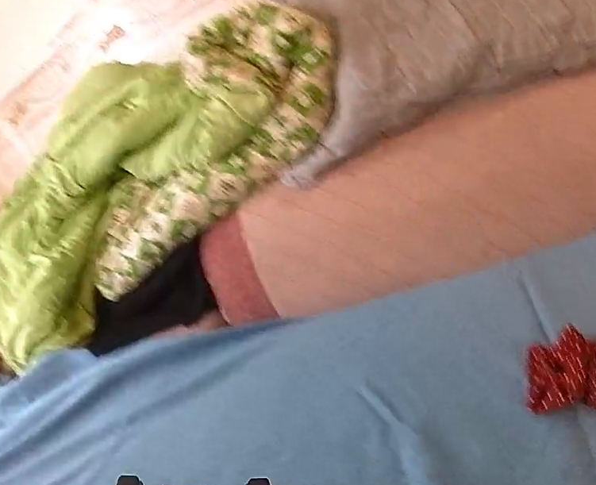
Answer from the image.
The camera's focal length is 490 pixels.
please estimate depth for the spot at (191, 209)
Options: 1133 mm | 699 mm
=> 699 mm
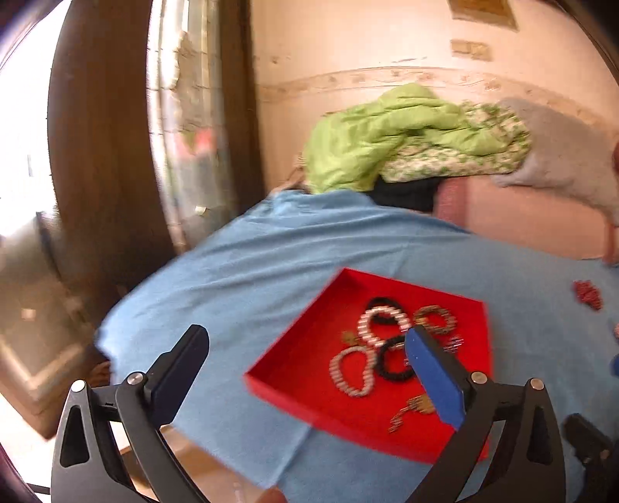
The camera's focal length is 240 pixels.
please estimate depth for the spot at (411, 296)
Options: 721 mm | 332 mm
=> 332 mm
